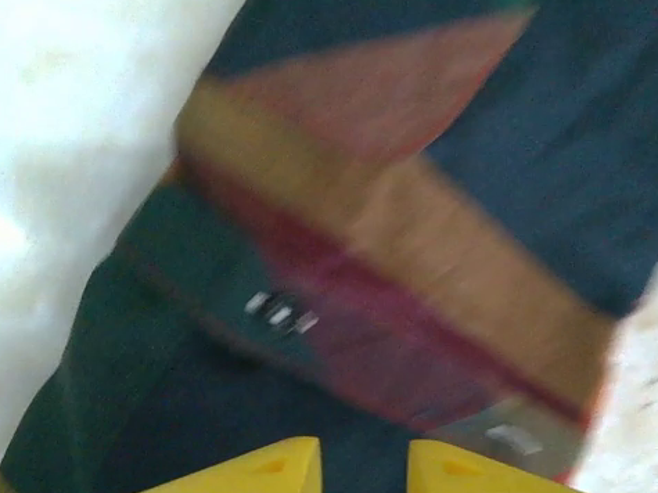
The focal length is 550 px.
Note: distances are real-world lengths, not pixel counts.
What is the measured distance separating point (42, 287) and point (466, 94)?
15.0 centimetres

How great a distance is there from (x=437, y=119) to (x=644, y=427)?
0.267 metres

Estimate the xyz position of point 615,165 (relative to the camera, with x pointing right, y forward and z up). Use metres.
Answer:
(0.102, 0.188, 0.029)

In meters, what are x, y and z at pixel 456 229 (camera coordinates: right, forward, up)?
(0.041, 0.172, 0.005)

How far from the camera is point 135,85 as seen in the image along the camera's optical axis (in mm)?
194

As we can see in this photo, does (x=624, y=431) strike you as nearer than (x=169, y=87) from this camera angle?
No

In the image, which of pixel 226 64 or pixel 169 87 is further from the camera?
pixel 169 87

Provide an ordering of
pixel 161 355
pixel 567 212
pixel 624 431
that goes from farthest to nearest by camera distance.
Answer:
pixel 624 431
pixel 567 212
pixel 161 355

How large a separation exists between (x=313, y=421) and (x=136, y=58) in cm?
13.7

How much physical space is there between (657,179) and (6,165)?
0.224 meters

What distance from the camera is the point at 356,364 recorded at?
16.6cm

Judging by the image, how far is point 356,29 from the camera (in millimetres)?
153

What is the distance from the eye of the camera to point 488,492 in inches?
2.72

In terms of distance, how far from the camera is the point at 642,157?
190 mm

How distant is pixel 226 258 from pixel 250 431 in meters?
0.053

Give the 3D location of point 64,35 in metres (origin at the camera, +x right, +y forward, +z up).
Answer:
(-0.086, 0.185, 0.069)

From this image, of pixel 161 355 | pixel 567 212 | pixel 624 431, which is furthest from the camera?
pixel 624 431

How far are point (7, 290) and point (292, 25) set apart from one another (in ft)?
0.405

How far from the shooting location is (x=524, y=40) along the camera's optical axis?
17.2 cm

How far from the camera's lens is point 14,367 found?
182 millimetres

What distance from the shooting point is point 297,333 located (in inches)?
6.20

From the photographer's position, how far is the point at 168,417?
0.155m
